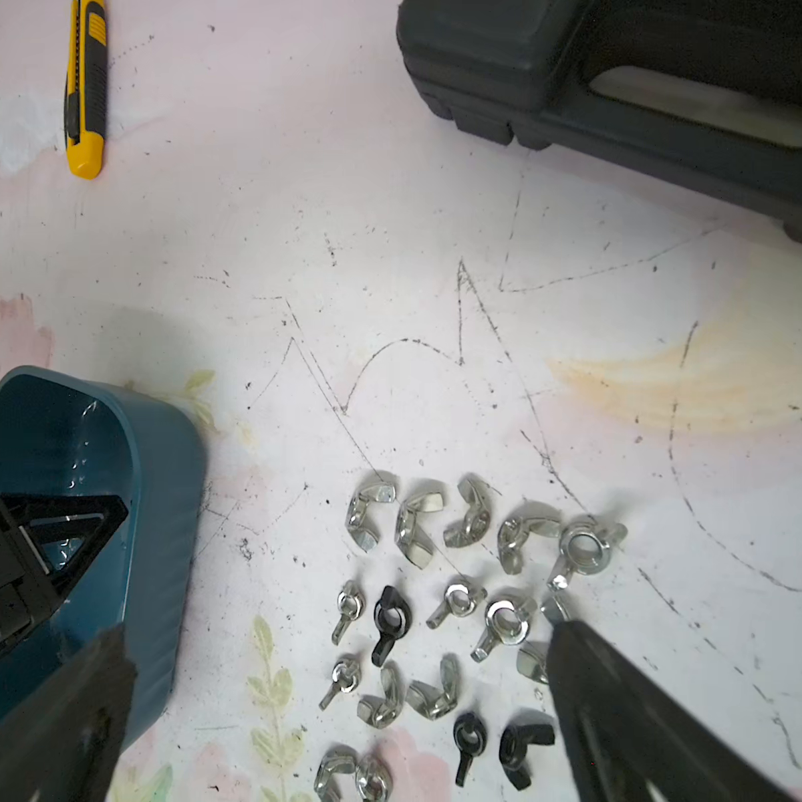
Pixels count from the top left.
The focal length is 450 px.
<question>what move, relative to the hand itself, reaches the black hard-shell case at (744, 103)
Measure in cm. Reply in plain English.</question>
<answer>The fingertips will meet the black hard-shell case at (744, 103) after a gripper-frame move of 16.0 centimetres right, 10.4 centimetres up and 14.5 centimetres forward.</answer>
